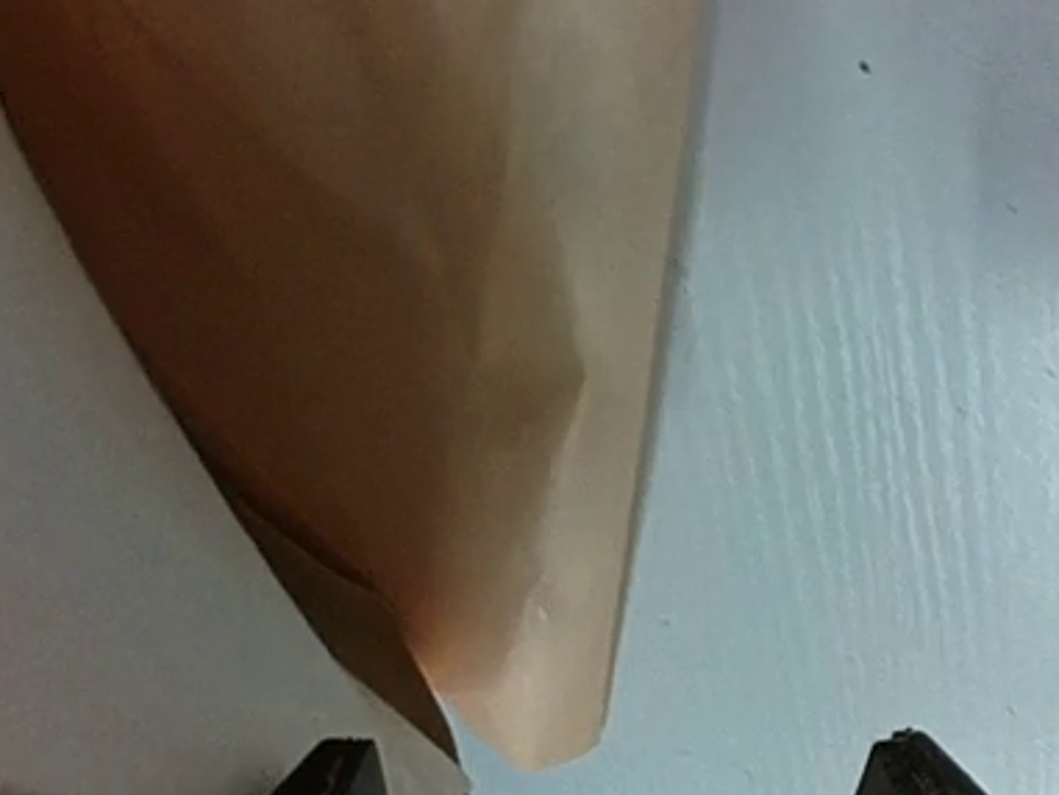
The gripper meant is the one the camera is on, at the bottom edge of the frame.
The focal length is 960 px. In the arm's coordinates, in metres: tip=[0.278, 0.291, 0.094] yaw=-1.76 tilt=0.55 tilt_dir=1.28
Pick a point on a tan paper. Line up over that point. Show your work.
Tan paper: pixel (426, 193)
Spot straight below the gripper: (904, 406)
Error right in the image ~ -0.100 m
Error up in the image ~ 0.028 m
Image right, in the arm's axes = (cos(yaw), sin(yaw)) = (cos(-1.76), sin(-1.76)) = (-0.188, -0.982)
Image up, in the arm's axes = (-sin(yaw), cos(yaw)) = (0.982, -0.188)
Move = error right * image right + error up * image up = -0.100 * (-0.188, -0.982) + 0.028 * (0.982, -0.188) = (0.046, 0.093) m
Goal = tip + move = (0.278, 0.291) + (0.046, 0.093) = (0.324, 0.384) m
Length of the move = sqrt(0.046**2 + 0.093**2) = 0.104 m
Lined up before moving (within 0.02 m)? 0.104 >= 0.02, so no
